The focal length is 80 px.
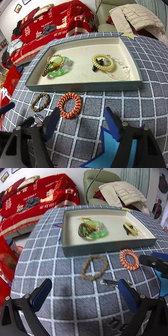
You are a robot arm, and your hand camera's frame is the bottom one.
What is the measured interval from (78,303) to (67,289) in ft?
0.104

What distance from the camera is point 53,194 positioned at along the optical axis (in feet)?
2.760

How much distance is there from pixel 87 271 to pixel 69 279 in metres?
0.038

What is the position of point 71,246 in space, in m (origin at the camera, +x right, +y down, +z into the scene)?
(-0.023, -0.010, 0.149)

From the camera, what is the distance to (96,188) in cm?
90.3

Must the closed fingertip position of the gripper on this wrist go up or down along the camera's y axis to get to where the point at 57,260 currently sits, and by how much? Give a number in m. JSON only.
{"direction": "up", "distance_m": 0.023}

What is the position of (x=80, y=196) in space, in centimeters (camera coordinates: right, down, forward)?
(-8.2, -112.7, 134.0)

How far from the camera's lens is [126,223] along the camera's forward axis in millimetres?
221

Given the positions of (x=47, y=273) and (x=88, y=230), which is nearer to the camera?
(x=47, y=273)

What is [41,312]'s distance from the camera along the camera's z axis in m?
0.095

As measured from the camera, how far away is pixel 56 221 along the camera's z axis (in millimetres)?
287

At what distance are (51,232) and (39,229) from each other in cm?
6.6

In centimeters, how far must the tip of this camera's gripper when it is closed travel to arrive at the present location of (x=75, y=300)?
4.3

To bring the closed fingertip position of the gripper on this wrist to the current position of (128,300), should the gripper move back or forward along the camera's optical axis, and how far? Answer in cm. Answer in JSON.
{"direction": "back", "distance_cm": 6.0}

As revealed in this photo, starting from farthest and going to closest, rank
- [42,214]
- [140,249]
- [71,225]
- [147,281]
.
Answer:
[42,214], [71,225], [140,249], [147,281]

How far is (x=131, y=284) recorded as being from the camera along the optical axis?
12.8 centimetres

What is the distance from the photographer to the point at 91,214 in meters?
0.309

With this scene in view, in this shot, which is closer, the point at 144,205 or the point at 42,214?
the point at 144,205

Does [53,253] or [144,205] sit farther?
[144,205]

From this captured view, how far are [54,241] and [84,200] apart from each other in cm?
158.2

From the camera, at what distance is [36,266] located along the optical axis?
0.157 m

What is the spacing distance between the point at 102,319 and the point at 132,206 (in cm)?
88.7

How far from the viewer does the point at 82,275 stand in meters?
0.141

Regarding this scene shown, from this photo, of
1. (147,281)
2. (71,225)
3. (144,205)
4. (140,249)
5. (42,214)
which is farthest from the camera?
(42,214)

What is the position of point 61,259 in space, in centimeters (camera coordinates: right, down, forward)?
(-5.0, 1.6, 17.0)

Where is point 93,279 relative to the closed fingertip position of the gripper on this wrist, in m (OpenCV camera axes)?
(0.016, 0.008, 0.011)

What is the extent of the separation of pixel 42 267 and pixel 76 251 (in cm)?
8.5
